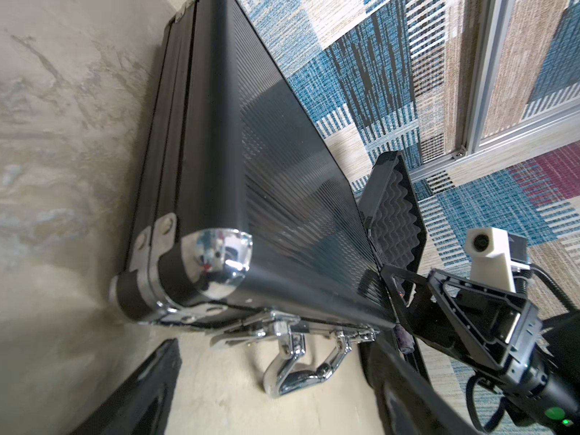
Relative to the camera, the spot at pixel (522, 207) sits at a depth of 28.7in.
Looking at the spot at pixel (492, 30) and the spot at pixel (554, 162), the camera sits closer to the spot at pixel (492, 30).
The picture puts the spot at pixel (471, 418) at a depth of 12.3in.
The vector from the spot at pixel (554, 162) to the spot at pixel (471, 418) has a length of 29.6in.
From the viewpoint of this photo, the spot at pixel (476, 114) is 25.9in away.
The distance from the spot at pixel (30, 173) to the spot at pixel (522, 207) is 38.8in.
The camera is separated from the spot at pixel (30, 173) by 3.2in.
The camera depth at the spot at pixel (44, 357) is 2.7in.
